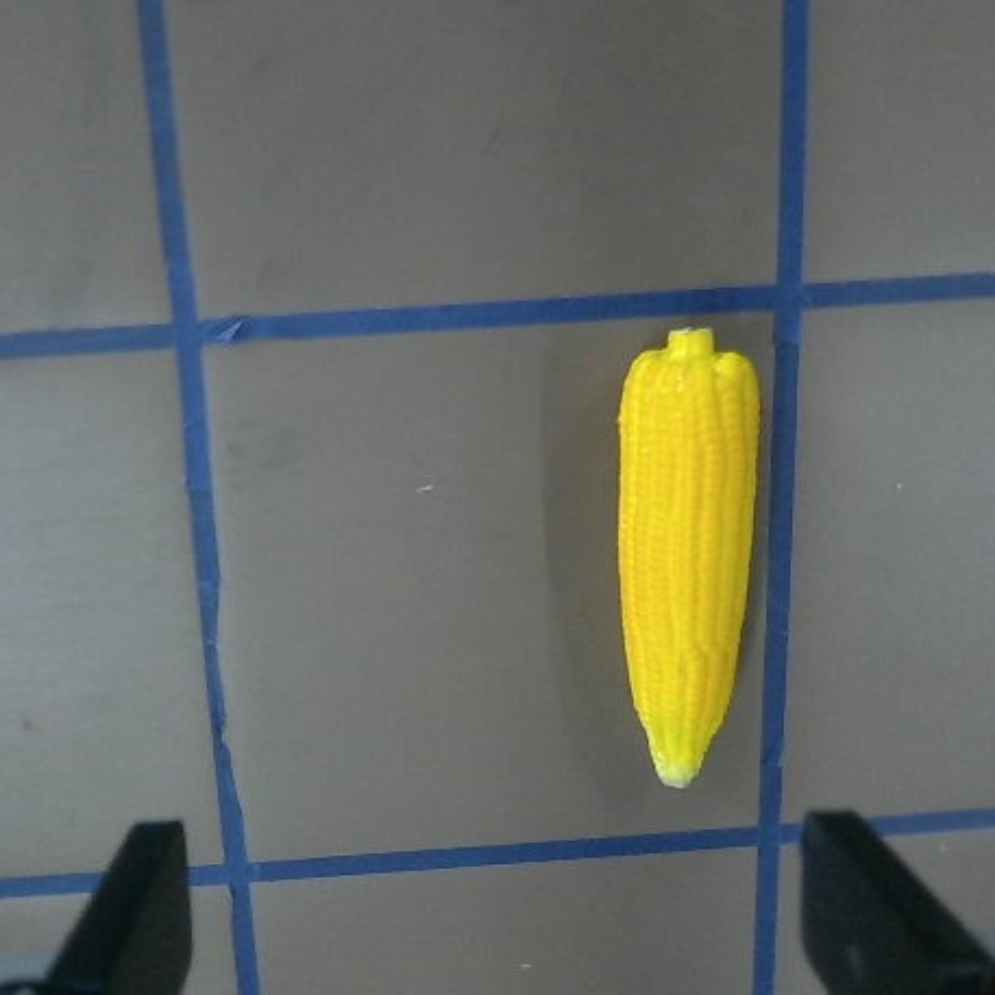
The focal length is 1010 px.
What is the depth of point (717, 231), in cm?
39.1
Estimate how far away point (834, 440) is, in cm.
41.3
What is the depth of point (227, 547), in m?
0.415
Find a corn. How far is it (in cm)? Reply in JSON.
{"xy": [686, 423], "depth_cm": 35.8}
